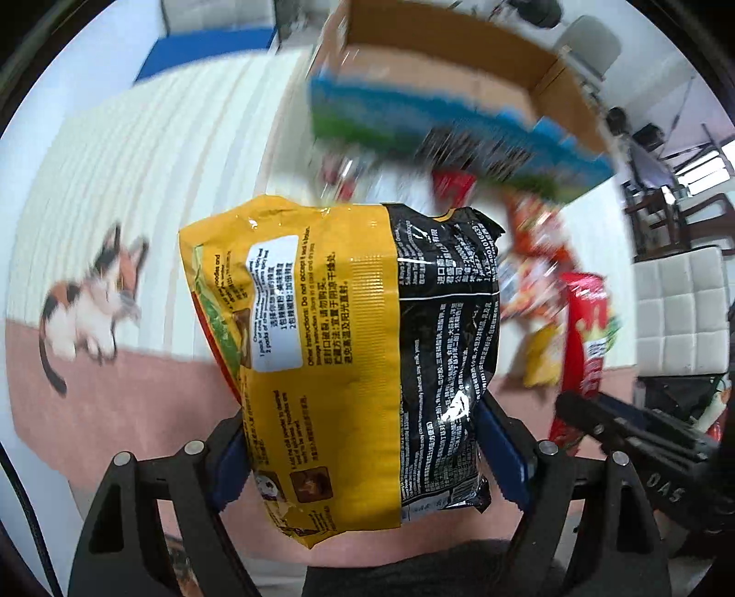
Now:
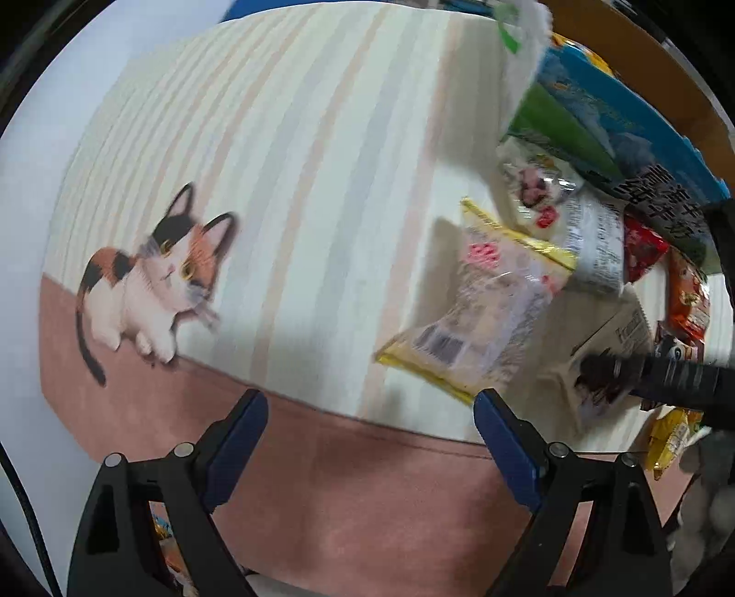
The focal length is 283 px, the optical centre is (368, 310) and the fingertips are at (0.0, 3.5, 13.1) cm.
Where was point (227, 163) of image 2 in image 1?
[140, 201]
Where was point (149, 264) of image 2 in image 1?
[93, 288]
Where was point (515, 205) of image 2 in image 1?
[319, 187]
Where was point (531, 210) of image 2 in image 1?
[334, 186]
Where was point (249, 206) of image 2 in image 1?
[155, 230]
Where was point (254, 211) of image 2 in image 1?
[157, 233]
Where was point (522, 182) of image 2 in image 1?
[323, 171]
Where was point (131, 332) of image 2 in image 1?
[83, 341]
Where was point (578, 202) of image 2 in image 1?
[376, 173]
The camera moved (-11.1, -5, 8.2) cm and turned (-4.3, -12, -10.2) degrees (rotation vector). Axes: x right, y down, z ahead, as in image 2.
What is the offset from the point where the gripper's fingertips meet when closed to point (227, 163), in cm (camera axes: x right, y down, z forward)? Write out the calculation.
Match in image 1: (140, 201)
Lens distortion: too large to triangulate
Estimated depth ≈ 18.6 cm
Right of the camera ≈ -11.5 cm
Down from the camera ≈ -11.9 cm
From the fingertips = (right, down, depth) - fingertips = (-11.5, -11.9, 18.6) - (0.0, 3.5, 13.1) = (-11.5, -15.4, 5.5) cm
Between the fingers? no
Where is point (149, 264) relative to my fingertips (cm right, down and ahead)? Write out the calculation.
Match in image 1: (93, 288)
Lens distortion: too large to triangulate
Estimated depth ≈ 19.2 cm
Right of the camera ≈ -19.5 cm
Down from the camera ≈ -4.0 cm
From the fingertips = (right, down, depth) - fingertips = (-19.5, -4.0, 19.2) - (0.0, 3.5, 13.1) = (-19.5, -7.5, 6.1) cm
Between the fingers? no
